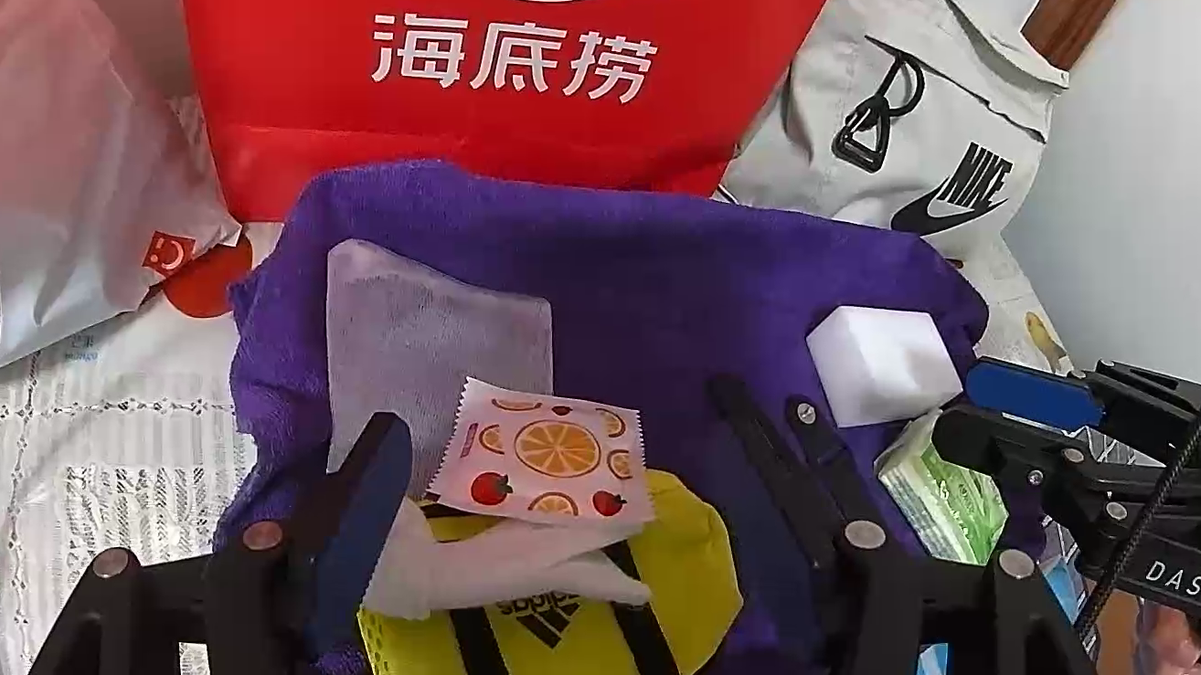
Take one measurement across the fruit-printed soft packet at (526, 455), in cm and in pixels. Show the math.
Physical span ~ 6.0 cm
Edges: (451, 441), (645, 478)
Span in the image = sqrt((645 - 451)**2 + (478 - 441)**2) = 197 px
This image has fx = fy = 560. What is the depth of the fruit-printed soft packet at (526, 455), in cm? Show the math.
Distance from the camera = focal length * physical span / span in the image = 560 * 6.0 / 197 = 17.1 cm
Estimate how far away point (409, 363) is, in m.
0.178
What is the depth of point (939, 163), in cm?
26.0
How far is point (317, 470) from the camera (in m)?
0.137
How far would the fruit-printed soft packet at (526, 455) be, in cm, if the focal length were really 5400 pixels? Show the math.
Distance from the camera = focal length * physical span / span in the image = 5400 * 6.0 / 197 = 164.5 cm
